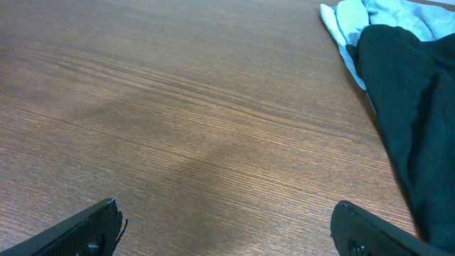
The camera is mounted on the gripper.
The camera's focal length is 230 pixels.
| the cloth near <405, 66> above/below tool axis (wrist cam) | up 0.02 meters |
| L/R of the cloth near <405, 66> w.r.t. gripper | right |
| tool tip to the cloth near <405, 66> along axis | 0.22 meters |
